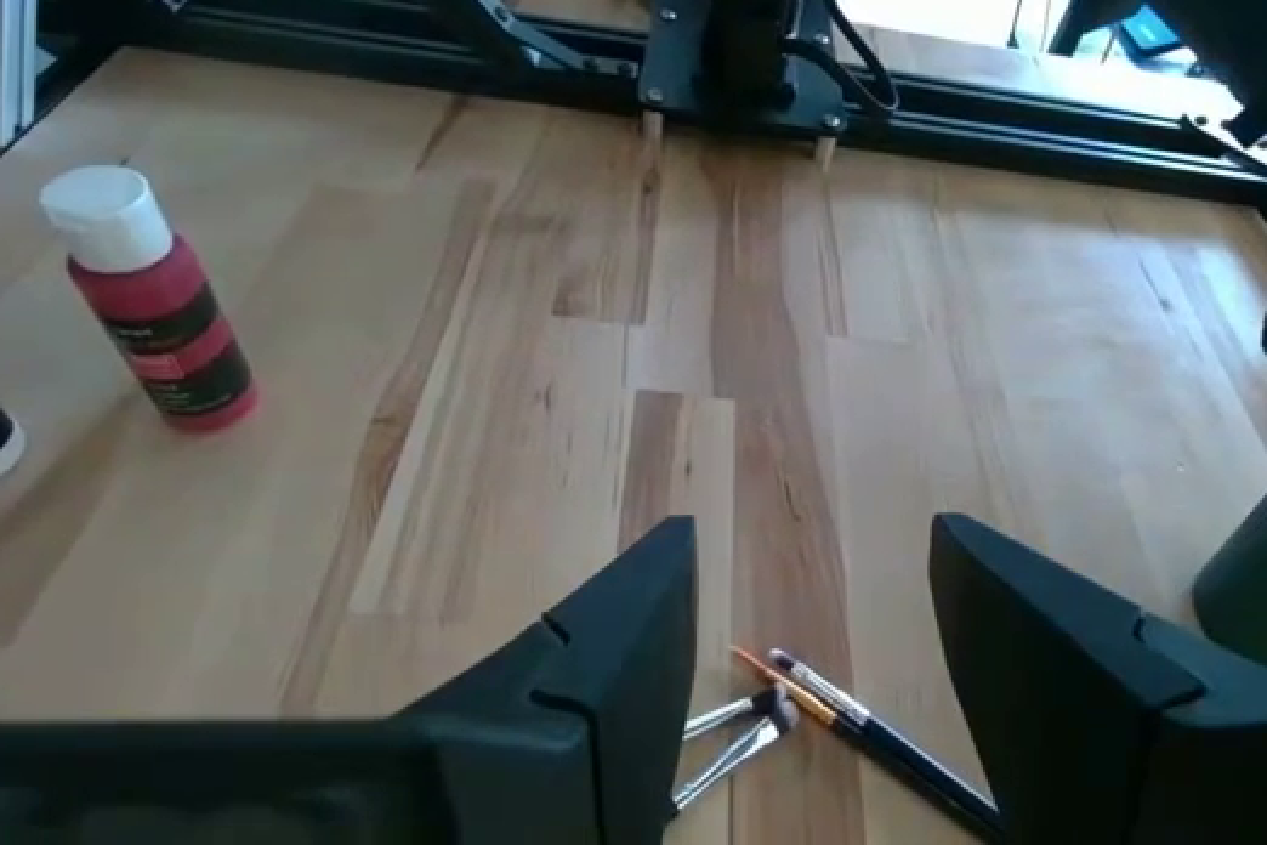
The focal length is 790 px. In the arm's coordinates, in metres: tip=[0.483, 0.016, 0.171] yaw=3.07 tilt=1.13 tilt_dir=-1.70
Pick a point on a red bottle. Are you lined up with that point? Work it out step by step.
Red bottle: pixel (156, 299)
Going straight down, the gripper lands: below the picture
Gap right in the picture: about -0.195 m
Gap up in the picture: about 0.136 m
Picture right, in the arm's axes = (cos(yaw), sin(yaw)) = (cos(3.07), sin(3.07)) = (-0.997, 0.072)
Picture up, in the arm's axes = (-sin(yaw), cos(yaw)) = (-0.072, -0.997)
Move = gap right * picture right + gap up * picture up = -0.195 * (-0.997, 0.072) + 0.136 * (-0.072, -0.997) = (0.185, -0.150) m
New position = tip + move = (0.483, 0.016) + (0.185, -0.150) = (0.668, -0.134) m
Distance to move = sqrt(0.185^2 + (-0.150)^2) = 0.238 m
Lined up (within 0.02 m)? 0.238 >= 0.02, so no
